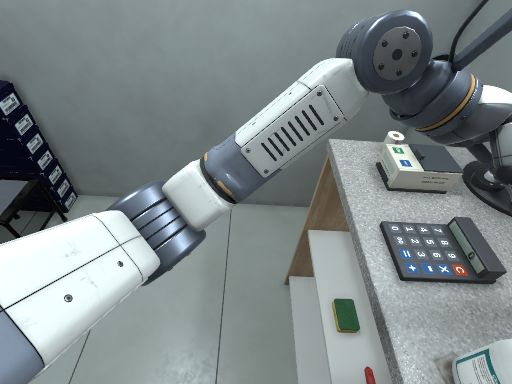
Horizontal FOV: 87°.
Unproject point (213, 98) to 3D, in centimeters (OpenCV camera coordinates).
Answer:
(-20.4, -44.9, 130.2)

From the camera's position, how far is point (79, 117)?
54.34 inches

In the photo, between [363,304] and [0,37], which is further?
[0,37]

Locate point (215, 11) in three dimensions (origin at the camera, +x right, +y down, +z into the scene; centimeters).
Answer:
(-15.6, -69.4, 104.3)

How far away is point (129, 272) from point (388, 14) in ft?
0.821

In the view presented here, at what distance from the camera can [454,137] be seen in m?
0.247

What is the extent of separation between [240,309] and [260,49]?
122.0 centimetres

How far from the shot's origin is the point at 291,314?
1373mm

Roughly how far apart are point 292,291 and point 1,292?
52.75 inches

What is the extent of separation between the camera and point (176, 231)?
245 mm

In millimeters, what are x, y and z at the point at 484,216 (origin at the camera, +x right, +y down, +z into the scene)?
(533, 57, 632)

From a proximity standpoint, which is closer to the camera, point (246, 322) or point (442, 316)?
point (442, 316)

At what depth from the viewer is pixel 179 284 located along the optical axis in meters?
1.436

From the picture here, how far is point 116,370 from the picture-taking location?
1.158 meters

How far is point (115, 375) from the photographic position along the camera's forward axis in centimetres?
114.5

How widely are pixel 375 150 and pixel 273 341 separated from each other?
39.40 inches

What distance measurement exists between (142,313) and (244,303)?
0.500 meters

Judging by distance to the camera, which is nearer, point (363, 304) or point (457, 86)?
point (457, 86)

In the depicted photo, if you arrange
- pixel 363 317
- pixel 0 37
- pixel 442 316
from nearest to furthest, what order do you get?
pixel 442 316, pixel 363 317, pixel 0 37

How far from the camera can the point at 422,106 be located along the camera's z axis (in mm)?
221

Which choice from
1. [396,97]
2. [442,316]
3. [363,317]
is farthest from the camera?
[363,317]

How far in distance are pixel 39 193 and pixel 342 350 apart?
1754 mm

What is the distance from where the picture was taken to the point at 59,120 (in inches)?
54.86
